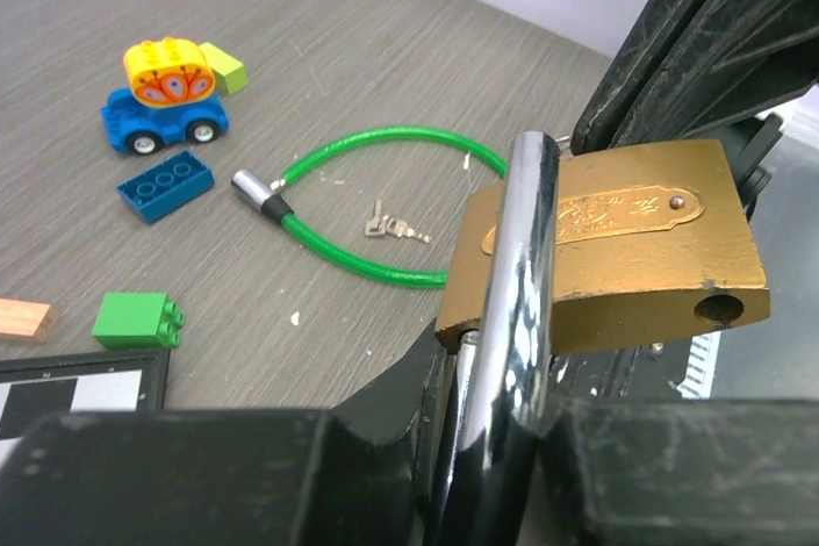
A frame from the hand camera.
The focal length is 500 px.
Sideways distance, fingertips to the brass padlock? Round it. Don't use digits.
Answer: Right: four centimetres.
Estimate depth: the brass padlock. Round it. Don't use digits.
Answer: Nine centimetres.
